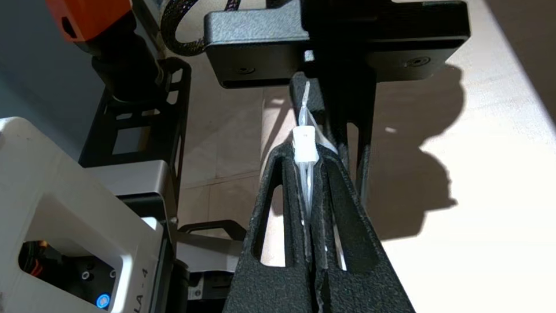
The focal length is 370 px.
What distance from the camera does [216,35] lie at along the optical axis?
0.494ft

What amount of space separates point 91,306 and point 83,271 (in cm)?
15.5

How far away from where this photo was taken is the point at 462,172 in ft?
0.803

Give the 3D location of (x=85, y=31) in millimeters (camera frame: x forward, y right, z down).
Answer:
(467, -240, -156)

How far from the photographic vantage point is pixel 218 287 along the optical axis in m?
0.792

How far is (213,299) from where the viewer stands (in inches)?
31.41

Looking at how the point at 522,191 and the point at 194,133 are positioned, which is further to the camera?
the point at 194,133

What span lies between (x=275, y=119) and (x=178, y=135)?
27.1 centimetres

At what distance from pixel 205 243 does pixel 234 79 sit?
70.4cm

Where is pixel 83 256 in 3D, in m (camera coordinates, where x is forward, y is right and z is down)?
(0.462, -0.244, 0.126)

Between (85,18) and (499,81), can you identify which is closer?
(499,81)

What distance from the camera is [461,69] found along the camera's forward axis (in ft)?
0.968

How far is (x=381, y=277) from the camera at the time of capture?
0.264 feet

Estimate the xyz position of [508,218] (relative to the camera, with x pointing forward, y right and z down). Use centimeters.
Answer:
(22.0, 13.6, 3.7)

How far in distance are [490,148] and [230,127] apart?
119.4 centimetres

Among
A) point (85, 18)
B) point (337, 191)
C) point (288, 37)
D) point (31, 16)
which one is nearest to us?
point (337, 191)

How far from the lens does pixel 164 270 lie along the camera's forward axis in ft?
1.462

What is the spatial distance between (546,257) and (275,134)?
19.5 cm

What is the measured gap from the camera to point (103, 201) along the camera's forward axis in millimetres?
353

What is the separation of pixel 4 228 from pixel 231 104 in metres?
1.257

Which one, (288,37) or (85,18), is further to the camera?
(85,18)

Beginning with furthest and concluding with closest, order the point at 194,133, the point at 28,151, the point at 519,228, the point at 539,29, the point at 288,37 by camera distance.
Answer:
1. the point at 194,133
2. the point at 539,29
3. the point at 28,151
4. the point at 519,228
5. the point at 288,37

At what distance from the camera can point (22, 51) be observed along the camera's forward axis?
0.865 meters
